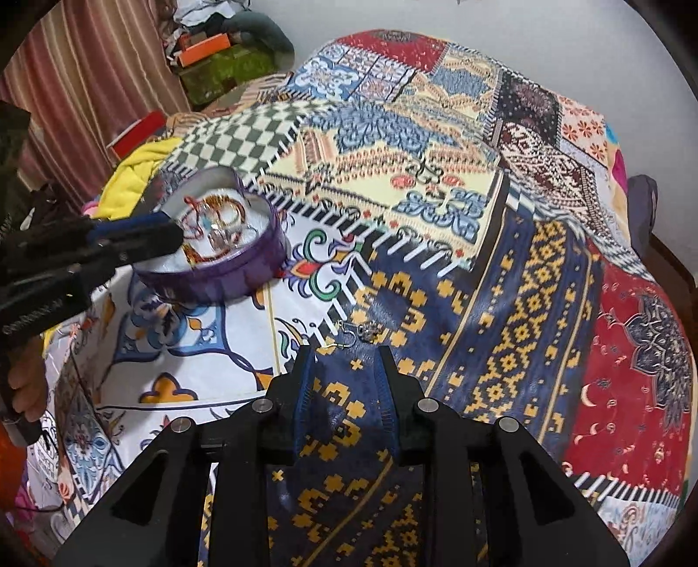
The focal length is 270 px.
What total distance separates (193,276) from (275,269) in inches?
2.00

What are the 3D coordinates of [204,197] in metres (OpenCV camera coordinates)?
(-0.098, -0.065, 0.169)

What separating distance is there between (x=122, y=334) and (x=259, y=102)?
1.476 ft

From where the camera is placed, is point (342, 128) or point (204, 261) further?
point (342, 128)

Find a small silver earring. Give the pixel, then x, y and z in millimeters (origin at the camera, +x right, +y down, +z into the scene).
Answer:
[360,334], at (11, 25, 145)

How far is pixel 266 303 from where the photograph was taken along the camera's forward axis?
0.15m

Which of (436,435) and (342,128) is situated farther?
(342,128)

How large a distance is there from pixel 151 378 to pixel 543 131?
0.62m

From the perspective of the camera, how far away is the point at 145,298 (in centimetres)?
15.8

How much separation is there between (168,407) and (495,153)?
39.3 centimetres

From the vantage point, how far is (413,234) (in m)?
0.14

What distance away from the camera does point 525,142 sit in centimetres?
32.5

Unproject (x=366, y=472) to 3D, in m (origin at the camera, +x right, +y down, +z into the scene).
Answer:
(0.012, 0.084, 0.102)

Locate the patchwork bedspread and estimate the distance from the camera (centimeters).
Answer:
(502, 210), 14.9 centimeters

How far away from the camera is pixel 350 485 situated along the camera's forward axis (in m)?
0.10

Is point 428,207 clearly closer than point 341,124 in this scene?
Yes

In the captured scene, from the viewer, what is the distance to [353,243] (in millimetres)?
158

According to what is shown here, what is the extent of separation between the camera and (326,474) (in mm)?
100

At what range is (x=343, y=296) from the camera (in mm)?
155
